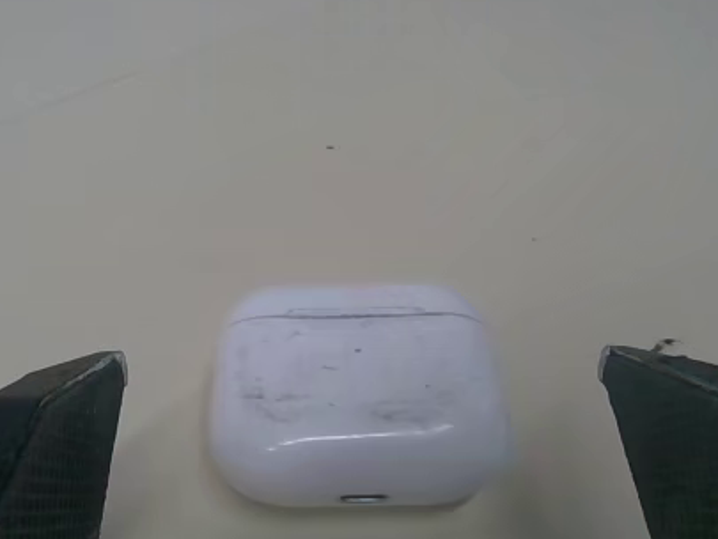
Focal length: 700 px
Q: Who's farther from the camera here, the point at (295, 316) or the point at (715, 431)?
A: The point at (295, 316).
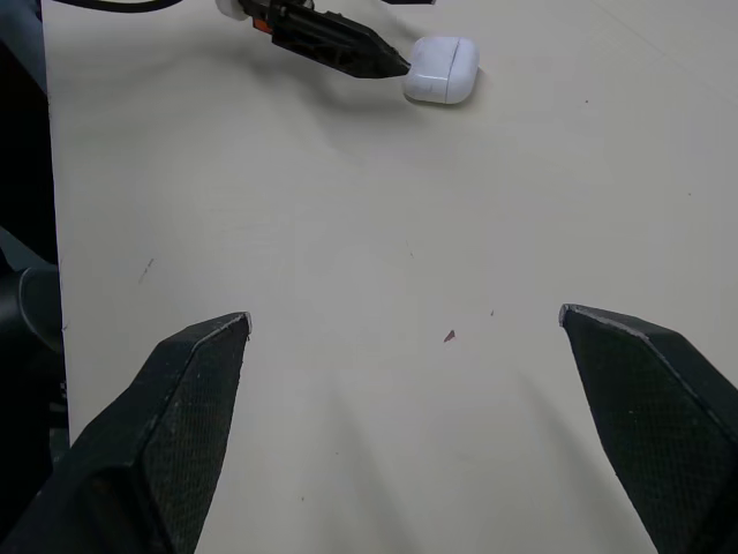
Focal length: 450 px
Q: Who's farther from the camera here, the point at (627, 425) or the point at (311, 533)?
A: The point at (311, 533).
